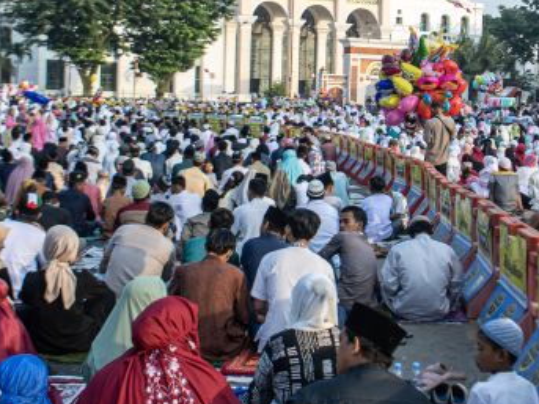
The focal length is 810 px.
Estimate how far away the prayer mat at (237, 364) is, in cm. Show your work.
Opposite edges: (223, 374), (258, 355)
Real size ≈ 30.3 cm
Size in pixels = sqrt((258 - 223)^2 + (374 - 355)^2) = 40 px
Depth = focal length * real size / size in pixels = 810 * 30.3 / 40 = 613.6 cm
